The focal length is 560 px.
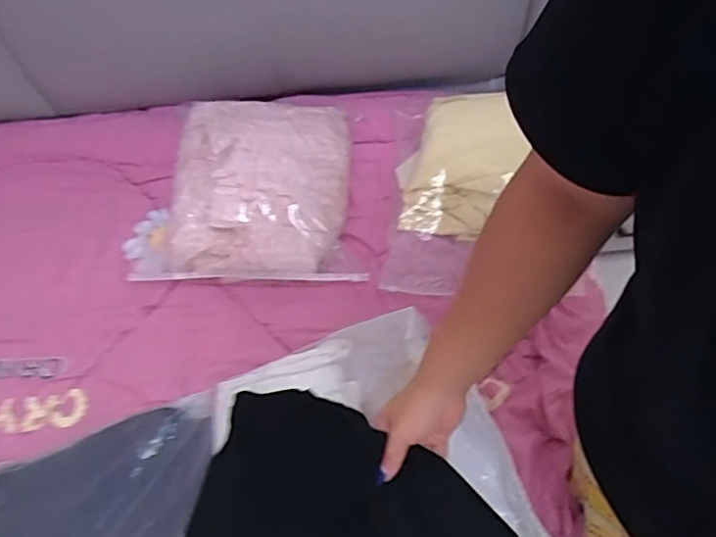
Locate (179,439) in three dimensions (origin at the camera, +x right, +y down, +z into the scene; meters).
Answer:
(-0.214, 0.205, 0.669)

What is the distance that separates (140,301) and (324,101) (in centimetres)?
48.1

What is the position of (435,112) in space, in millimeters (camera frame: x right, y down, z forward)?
(124, -249, 888)

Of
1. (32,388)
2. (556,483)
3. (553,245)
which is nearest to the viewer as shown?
(553,245)

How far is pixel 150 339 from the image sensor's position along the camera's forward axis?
817 mm

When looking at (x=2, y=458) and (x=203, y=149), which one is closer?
(x=2, y=458)

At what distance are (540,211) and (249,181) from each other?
1.615ft

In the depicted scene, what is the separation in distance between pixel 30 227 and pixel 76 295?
0.550ft

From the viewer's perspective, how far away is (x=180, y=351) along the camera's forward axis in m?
0.801

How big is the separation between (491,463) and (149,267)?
58.0 cm

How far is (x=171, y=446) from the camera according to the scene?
2.180 feet

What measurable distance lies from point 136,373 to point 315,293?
278mm

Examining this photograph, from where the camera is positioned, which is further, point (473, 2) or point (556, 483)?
point (473, 2)

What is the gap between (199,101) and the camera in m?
0.935

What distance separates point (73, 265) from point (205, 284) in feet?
0.718

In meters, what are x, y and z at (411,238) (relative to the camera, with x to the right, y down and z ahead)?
(0.082, -0.046, 0.849)

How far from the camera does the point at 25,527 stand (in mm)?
633

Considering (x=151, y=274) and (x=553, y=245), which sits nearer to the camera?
(x=553, y=245)

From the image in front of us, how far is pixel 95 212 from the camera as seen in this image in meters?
0.923

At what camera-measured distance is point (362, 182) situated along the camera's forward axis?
3.052 ft

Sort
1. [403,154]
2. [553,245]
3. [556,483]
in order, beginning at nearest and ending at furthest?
1. [553,245]
2. [556,483]
3. [403,154]

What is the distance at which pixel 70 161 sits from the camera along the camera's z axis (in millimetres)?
977

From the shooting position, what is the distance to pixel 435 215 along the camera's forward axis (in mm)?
842
